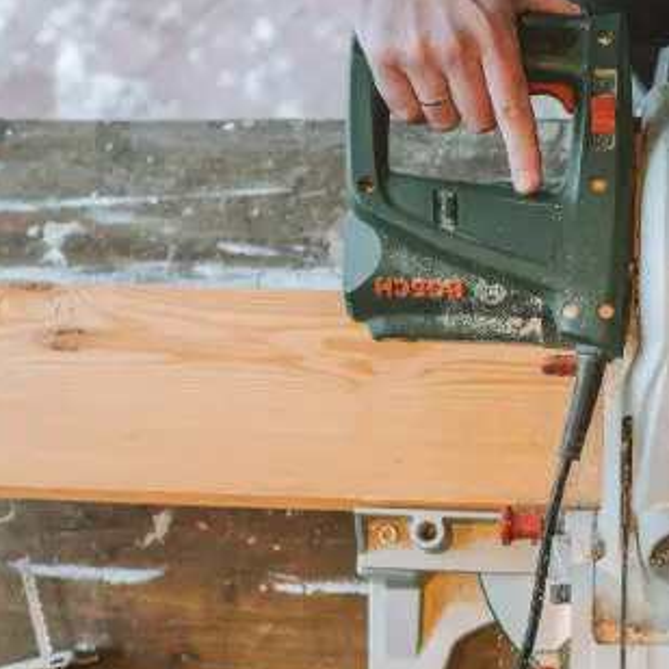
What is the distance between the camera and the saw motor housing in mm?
Looks like 1122 mm.
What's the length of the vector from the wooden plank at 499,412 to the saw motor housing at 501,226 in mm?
My estimate is 174 mm.
